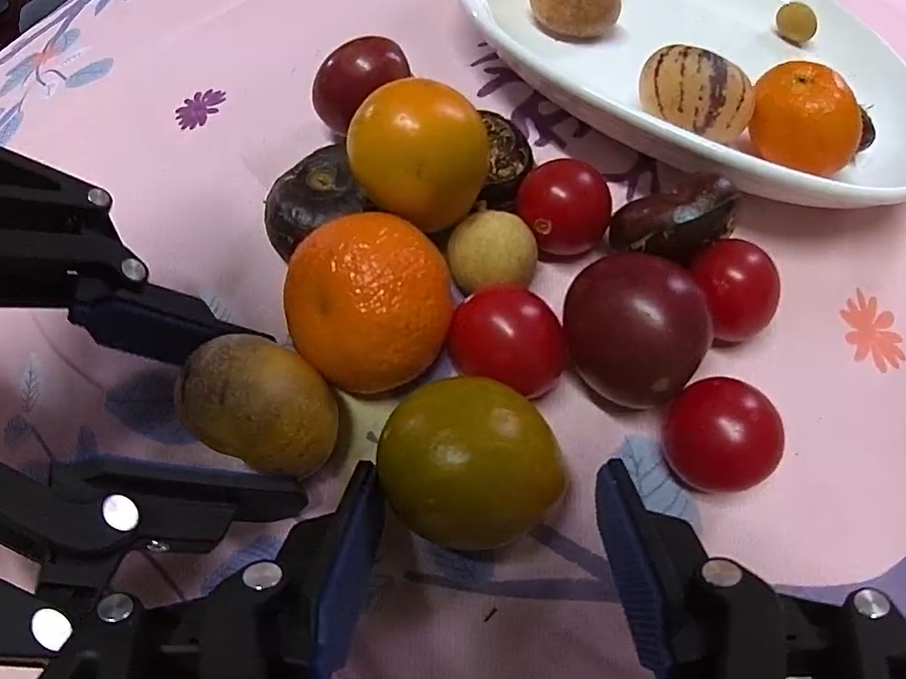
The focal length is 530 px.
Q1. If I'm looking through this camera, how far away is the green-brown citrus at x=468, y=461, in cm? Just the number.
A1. 10.2

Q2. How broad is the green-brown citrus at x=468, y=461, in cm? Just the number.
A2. 3.8

